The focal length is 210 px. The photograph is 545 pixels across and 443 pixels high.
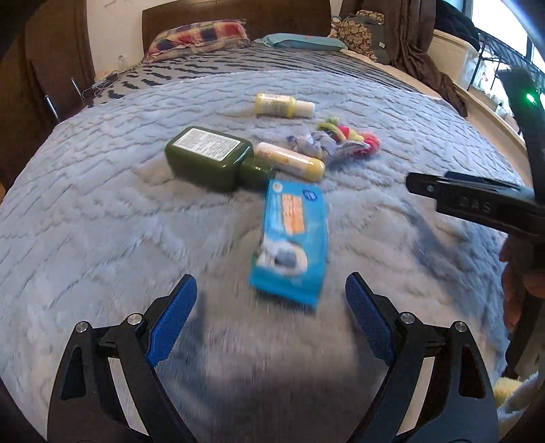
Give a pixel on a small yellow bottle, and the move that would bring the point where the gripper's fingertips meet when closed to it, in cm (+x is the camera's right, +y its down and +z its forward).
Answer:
(284, 106), offset (1.6, -18.7, 12.3)

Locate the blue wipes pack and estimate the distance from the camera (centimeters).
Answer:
[290,239], 13.0 centimeters

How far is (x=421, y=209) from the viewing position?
169 millimetres

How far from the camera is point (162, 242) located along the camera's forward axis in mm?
142

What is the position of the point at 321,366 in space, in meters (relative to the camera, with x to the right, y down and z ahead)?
(0.027, 0.083, 0.095)

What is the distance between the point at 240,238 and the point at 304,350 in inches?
3.44

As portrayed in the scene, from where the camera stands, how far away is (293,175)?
191mm

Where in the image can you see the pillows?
[201,36]

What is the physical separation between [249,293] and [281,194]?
0.240 ft

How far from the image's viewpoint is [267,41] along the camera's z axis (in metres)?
0.990

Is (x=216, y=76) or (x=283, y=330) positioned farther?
(x=216, y=76)

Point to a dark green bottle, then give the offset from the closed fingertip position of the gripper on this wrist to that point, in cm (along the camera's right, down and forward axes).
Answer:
(211, 157), offset (-5.1, -8.7, 3.3)

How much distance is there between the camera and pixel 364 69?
744 mm

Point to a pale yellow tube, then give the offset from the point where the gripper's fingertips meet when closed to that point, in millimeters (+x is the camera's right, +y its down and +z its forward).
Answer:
(290, 160), offset (15, -88, 53)

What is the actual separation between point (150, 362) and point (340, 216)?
0.157m

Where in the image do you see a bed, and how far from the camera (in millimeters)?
(102, 211), 153 millimeters

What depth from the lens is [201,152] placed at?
0.167 metres

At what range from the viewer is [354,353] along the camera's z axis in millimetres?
99

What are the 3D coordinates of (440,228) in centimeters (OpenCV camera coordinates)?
(16.0, 0.8, 15.3)

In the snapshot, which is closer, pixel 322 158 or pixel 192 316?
pixel 192 316

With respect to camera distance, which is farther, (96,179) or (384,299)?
(96,179)

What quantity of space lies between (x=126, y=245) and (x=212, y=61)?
2.968ft

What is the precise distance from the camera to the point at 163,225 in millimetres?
151
